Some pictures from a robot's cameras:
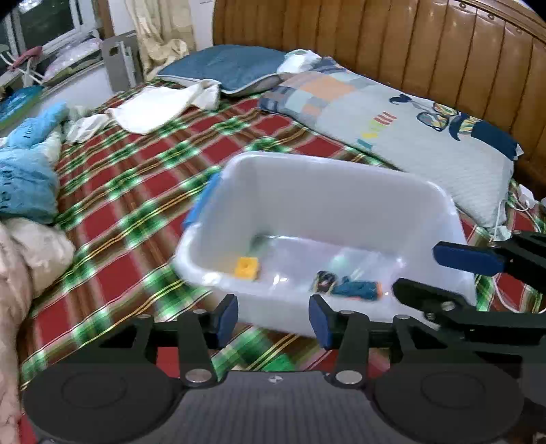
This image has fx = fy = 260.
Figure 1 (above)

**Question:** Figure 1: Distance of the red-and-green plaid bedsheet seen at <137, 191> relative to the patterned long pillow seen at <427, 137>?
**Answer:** Around 66.0 centimetres

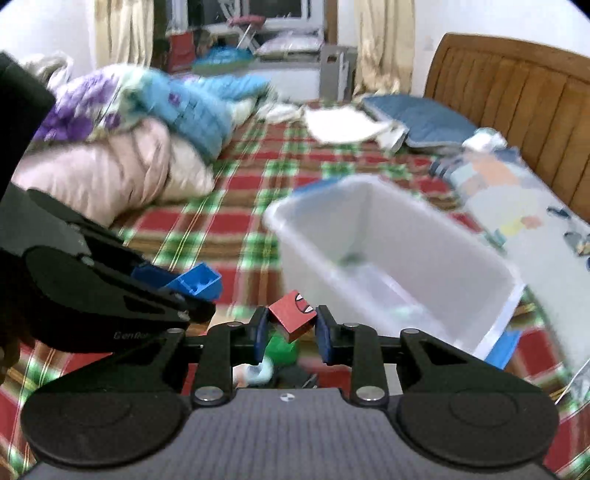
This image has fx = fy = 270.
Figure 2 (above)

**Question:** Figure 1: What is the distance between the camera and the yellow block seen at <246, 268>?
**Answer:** Around 34.8 centimetres

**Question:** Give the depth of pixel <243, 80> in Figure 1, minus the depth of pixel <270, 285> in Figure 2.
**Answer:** 31.3 centimetres

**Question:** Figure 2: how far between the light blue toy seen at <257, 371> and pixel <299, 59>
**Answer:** Around 220.7 centimetres

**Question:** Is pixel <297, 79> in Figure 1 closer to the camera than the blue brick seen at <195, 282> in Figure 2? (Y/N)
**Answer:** N

